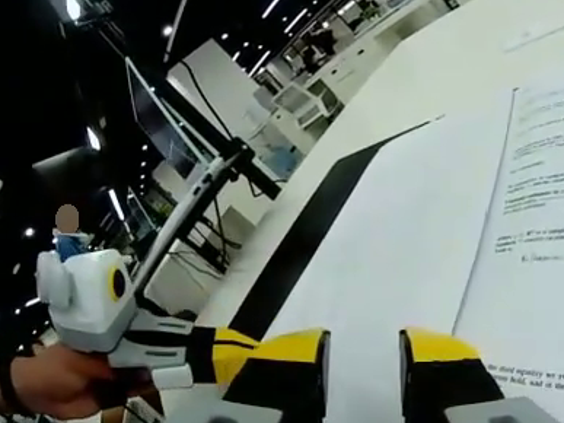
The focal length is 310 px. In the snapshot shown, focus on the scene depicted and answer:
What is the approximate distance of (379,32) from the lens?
224.1 cm

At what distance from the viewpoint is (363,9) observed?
15.120 ft

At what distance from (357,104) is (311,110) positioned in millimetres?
2677

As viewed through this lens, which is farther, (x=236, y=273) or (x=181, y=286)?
(x=181, y=286)

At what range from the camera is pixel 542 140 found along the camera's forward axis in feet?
0.445

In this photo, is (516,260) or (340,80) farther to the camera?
(340,80)

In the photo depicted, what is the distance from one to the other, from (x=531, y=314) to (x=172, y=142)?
58.2 centimetres

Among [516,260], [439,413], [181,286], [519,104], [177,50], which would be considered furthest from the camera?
[177,50]

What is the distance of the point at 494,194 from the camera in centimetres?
14.9

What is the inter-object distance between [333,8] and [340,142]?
18.114ft

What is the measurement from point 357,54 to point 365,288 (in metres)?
2.617

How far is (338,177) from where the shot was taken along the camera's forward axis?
0.405 meters

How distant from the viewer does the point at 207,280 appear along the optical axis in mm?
1614

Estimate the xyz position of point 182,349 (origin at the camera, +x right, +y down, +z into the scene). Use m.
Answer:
(-0.084, 0.108, 0.221)

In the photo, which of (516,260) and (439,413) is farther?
(516,260)

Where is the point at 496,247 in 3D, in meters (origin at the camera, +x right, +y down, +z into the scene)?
(0.105, 0.019, 0.126)

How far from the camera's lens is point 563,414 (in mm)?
51

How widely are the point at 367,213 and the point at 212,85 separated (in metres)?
4.715

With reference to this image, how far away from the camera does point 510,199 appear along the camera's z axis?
135 millimetres

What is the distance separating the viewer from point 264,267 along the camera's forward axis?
0.396 m

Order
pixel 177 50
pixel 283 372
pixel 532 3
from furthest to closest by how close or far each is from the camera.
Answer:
pixel 177 50, pixel 532 3, pixel 283 372

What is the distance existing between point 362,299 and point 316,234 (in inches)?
5.78

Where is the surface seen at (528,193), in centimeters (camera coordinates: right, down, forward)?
(13.0, -0.9, 12.6)
